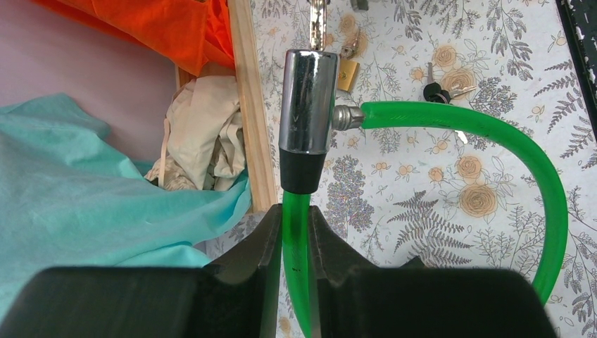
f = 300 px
In this image, the depth of the spot at (x=191, y=264) is roughly 365 millimetres.
Looking at the spot at (x=211, y=184) and the spot at (x=333, y=155), the camera sits closer to the spot at (x=333, y=155).
In terms of distance to the camera, between the spot at (x=288, y=116) and the spot at (x=34, y=70) the larger belongs to the spot at (x=34, y=70).
The camera sees the spot at (x=567, y=51) at a depth of 313 millimetres.
The spot at (x=263, y=53) is at a depth of 613 millimetres.
